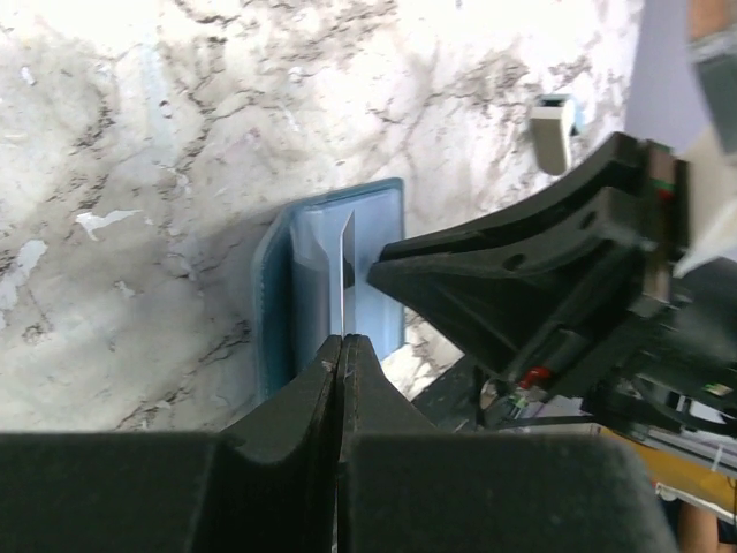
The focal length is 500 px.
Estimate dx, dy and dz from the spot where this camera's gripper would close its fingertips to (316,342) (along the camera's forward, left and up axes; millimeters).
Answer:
(79, 17, -10)

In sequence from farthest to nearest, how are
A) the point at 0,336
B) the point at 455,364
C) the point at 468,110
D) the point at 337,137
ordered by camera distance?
the point at 455,364, the point at 468,110, the point at 337,137, the point at 0,336

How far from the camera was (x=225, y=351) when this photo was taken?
21.2cm

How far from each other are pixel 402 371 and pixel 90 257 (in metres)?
0.214

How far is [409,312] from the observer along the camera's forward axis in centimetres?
31.9

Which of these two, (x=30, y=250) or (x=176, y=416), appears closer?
(x=30, y=250)

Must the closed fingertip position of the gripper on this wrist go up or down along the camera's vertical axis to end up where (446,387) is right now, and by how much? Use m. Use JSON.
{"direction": "down", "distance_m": 0.066}

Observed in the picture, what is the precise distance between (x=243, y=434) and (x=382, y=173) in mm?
208

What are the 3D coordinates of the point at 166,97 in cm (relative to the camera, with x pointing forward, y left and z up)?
(16.7, 6.8, 6.0)

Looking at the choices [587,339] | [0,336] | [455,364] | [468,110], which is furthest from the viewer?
[455,364]

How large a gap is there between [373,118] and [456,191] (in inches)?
3.96

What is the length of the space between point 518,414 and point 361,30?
0.388 meters

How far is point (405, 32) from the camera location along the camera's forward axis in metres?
0.255

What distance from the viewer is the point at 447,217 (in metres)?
0.330

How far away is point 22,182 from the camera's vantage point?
0.141m

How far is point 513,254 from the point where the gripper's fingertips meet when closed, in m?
0.081

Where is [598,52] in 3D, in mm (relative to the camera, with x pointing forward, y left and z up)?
(478, -221, 215)

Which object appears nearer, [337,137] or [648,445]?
[337,137]

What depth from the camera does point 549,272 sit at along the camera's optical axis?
0.182 meters

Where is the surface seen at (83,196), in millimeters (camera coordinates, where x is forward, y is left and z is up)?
(154, 89, 25)

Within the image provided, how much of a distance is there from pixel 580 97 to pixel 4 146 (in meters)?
0.468

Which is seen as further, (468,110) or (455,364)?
(455,364)

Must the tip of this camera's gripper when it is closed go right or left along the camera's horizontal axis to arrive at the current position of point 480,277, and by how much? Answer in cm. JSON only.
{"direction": "right", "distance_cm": 5.3}

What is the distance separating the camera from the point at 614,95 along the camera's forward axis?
0.549 meters

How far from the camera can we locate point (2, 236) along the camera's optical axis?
140 mm

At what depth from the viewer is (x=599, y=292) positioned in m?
0.172

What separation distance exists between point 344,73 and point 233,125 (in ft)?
0.217
